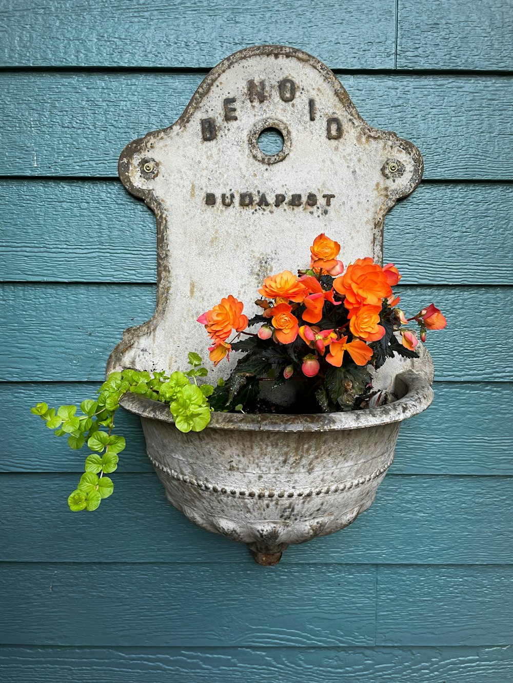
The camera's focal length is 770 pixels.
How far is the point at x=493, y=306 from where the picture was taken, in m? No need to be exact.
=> 1.15 m.
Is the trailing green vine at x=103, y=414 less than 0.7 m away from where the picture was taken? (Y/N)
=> N.
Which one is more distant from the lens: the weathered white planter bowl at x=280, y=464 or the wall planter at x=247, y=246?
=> The wall planter.
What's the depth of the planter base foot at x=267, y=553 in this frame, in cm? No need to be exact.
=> 105 cm.
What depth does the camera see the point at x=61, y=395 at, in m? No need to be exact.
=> 1.15 m.
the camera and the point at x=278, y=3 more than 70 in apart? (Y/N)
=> N.
